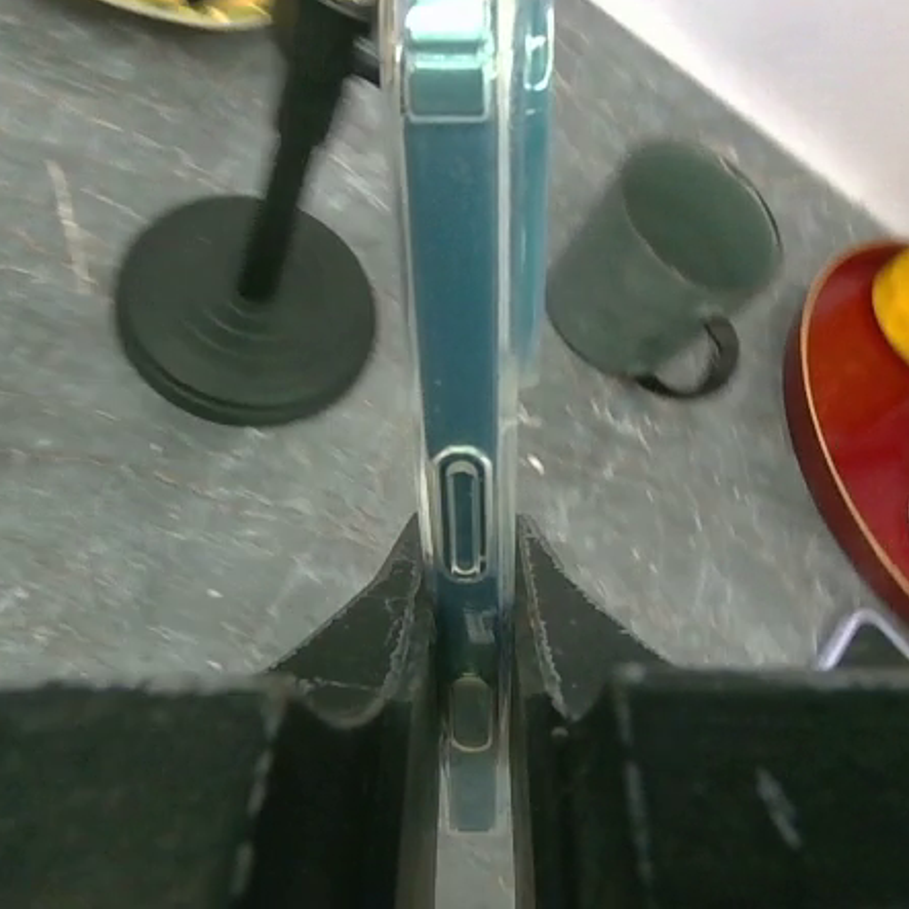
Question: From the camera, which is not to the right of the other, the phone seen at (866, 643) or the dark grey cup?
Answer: The dark grey cup.

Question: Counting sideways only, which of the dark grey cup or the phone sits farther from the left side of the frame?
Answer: The phone.

